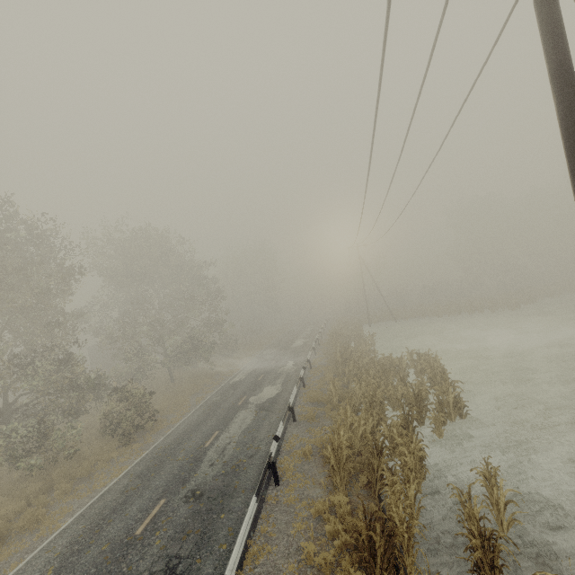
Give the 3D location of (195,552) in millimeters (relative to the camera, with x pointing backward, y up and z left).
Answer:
(-8008, -7395, 2565)

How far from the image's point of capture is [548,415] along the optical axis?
12.2 meters

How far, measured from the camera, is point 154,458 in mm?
14117

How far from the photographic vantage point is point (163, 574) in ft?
24.6

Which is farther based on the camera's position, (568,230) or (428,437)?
(568,230)

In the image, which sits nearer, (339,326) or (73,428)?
(73,428)

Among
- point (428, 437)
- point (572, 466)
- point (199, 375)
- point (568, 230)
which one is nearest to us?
point (572, 466)

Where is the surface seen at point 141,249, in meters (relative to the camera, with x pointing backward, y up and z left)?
(-26.27, 3.49, 13.34)

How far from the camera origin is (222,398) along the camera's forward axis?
843 inches

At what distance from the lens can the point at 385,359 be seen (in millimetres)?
20953

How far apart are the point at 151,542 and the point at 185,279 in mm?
23974

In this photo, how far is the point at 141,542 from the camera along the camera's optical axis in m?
8.75

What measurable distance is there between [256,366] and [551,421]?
75.7 ft

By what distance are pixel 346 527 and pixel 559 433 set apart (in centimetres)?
928

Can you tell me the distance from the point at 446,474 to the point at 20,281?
2248cm

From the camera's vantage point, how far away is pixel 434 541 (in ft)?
24.6

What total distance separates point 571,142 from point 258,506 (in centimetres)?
1168

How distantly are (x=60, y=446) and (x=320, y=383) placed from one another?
15242mm

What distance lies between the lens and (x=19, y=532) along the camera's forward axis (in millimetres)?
10883

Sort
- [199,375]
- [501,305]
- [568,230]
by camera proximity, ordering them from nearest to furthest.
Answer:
[199,375] < [501,305] < [568,230]

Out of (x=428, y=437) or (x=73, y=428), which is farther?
(x=73, y=428)

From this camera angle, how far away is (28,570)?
8656 mm

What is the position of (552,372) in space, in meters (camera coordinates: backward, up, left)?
(-16.17, -4.78, -14.88)
